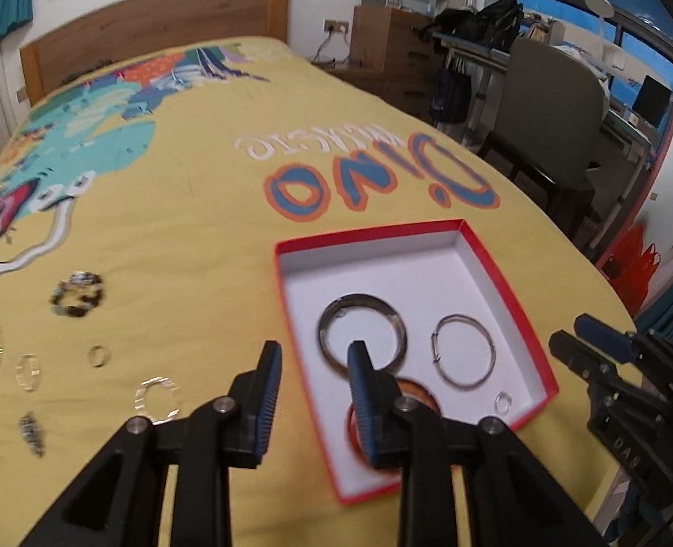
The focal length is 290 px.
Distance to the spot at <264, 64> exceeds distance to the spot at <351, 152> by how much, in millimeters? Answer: ~463 millimeters.
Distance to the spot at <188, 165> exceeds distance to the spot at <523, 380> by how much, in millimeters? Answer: ~147 millimeters.
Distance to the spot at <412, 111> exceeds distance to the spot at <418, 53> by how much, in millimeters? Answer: ~309 millimeters.
